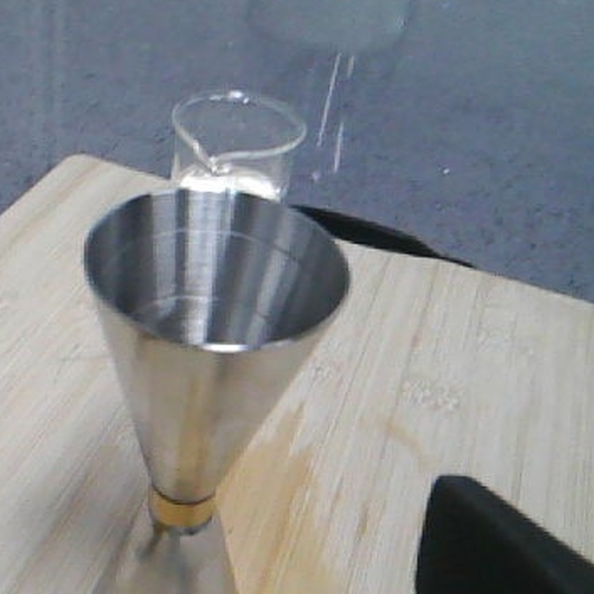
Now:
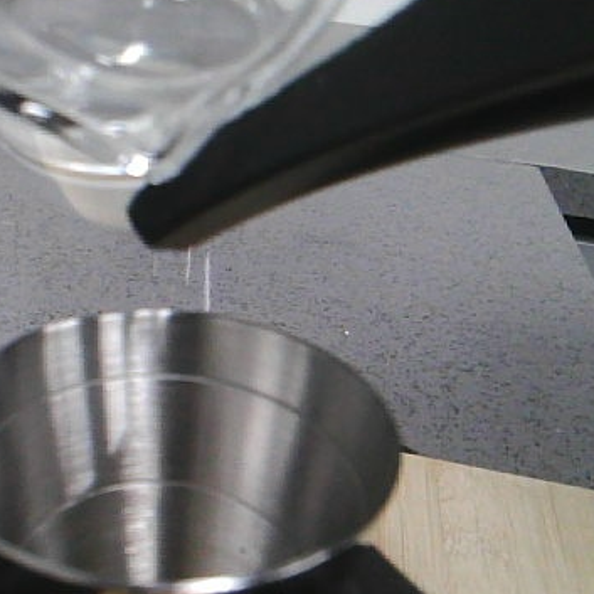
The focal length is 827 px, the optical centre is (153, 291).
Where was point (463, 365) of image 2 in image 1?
[553, 210]
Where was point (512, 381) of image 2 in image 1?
out of view
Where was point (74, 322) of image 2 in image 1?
moved
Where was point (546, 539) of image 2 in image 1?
[573, 346]
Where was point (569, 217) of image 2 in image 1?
out of view
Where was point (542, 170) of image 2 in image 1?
out of view
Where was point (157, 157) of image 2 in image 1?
moved
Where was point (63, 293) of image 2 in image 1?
[186, 112]
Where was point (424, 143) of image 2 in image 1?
moved
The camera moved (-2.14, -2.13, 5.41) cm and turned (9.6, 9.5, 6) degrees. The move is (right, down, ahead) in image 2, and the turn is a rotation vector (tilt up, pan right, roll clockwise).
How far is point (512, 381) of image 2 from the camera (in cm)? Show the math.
In image 1: out of view, so can't triangulate
Depth by eye ≈ 40.0 cm
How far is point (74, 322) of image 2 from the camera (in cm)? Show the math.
In image 1: it moved, so can't triangulate
Depth by eye ≈ 10.7 cm
